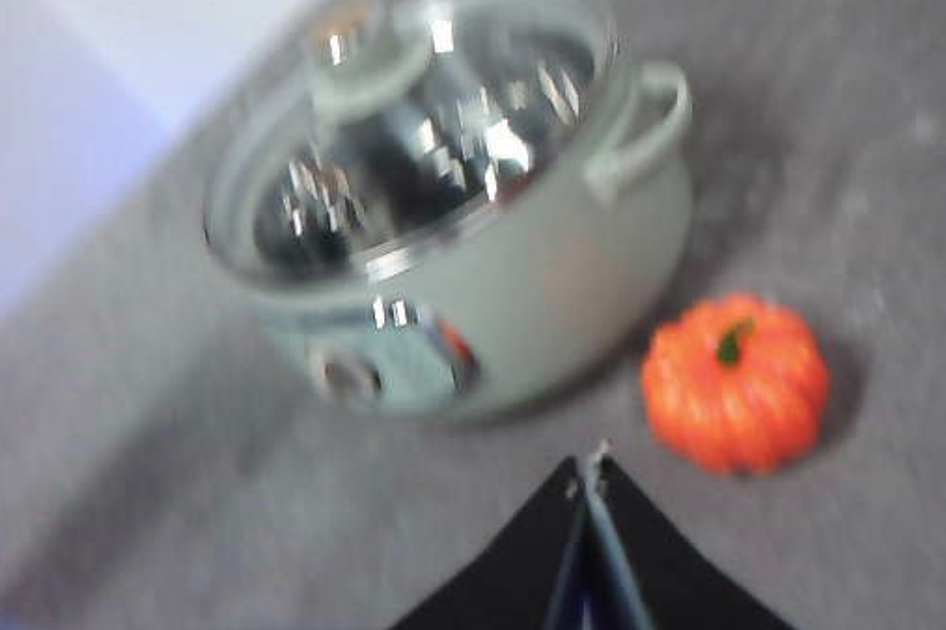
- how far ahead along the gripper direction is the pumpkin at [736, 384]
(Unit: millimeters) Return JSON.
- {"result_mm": 204}
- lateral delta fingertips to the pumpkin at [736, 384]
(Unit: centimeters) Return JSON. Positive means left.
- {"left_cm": -6.3}
